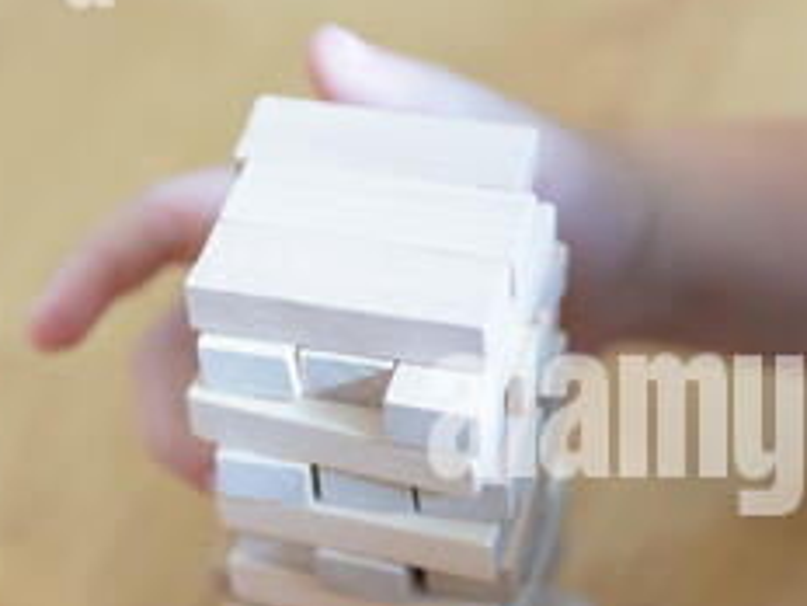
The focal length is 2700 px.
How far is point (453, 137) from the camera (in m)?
0.523
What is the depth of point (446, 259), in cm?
50.1
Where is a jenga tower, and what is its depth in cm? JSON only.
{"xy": [394, 454], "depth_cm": 51.0}
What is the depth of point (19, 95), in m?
0.763
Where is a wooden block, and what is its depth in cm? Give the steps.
Position in the image: (349, 294)
Edge pixels: (189, 276), (513, 315)
Apparent size = sqrt((513 - 189)^2 + (315 - 276)^2) = 326 px
Physical size: about 6.0 cm
Depth = focal length * physical size / apparent size = 2700 * 6.0 / 326 = 49.7 cm
